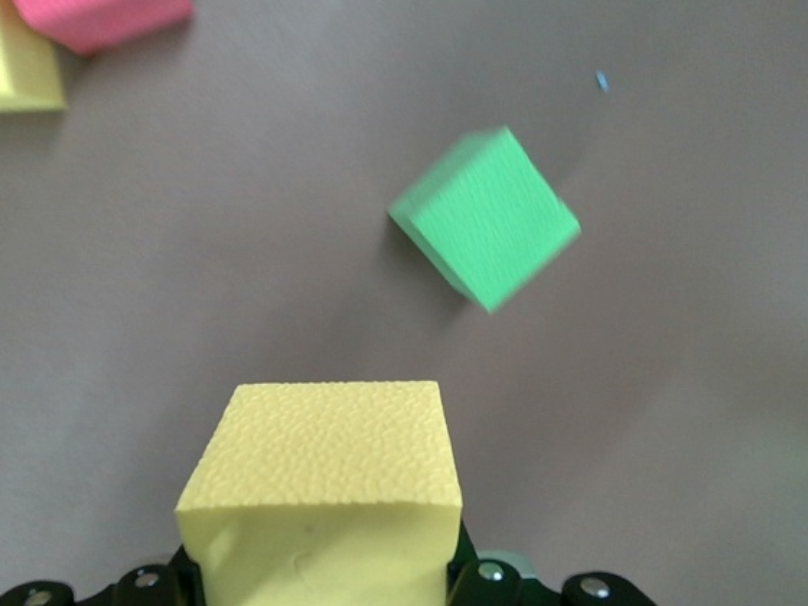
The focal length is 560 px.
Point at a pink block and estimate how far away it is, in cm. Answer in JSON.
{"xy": [88, 10], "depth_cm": 22.2}
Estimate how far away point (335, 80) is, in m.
0.288
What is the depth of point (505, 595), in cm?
10.6
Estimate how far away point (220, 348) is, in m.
0.317
